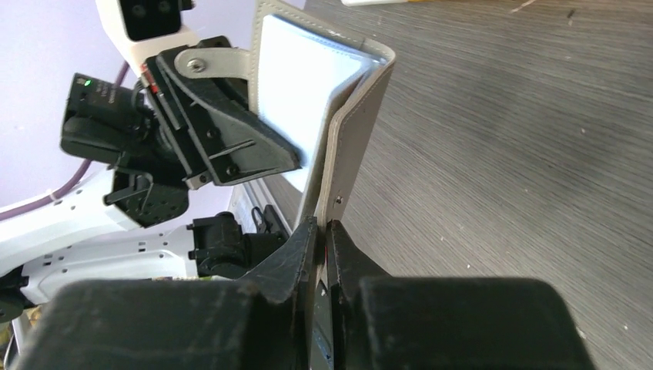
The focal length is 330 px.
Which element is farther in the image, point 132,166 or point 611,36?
point 132,166

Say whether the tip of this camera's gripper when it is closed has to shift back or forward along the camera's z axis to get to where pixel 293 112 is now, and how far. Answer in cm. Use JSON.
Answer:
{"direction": "forward", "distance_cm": 3.9}

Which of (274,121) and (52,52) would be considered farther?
(52,52)

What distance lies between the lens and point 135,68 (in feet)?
0.76

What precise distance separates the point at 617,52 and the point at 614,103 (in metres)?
0.03

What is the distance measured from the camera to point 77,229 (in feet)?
1.14

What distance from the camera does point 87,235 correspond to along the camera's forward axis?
0.36m

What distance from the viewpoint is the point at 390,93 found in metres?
0.38

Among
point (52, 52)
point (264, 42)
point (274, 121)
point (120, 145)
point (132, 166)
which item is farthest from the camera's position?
point (52, 52)

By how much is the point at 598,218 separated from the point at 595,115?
66 mm

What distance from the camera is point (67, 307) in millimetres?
33

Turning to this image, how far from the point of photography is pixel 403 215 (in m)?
0.35

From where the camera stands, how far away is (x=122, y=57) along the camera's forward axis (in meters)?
0.57

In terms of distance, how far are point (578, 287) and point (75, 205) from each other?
0.44 m

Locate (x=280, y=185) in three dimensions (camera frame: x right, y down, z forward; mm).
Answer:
(-87, -1, 606)

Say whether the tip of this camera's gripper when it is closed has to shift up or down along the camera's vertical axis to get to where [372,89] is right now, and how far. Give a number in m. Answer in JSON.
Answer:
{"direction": "up", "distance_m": 0.057}

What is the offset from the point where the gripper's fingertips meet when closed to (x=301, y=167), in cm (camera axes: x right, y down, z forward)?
(-1.3, -2.8, 5.3)

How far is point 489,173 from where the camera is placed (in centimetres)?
27.1

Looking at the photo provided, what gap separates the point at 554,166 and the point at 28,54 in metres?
0.72

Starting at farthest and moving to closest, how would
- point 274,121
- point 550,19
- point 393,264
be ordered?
point 393,264 > point 550,19 > point 274,121

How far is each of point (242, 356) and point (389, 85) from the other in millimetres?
381

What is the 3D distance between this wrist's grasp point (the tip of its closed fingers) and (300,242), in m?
0.04

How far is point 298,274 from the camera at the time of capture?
0.08 metres

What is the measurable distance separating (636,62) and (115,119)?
1.237 ft

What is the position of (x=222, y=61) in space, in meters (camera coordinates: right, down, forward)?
(-0.071, -0.084, 0.223)

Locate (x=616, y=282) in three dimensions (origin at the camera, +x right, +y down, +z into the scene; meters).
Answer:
(0.171, 0.057, 0.196)

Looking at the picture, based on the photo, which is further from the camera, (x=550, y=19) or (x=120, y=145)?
(x=120, y=145)
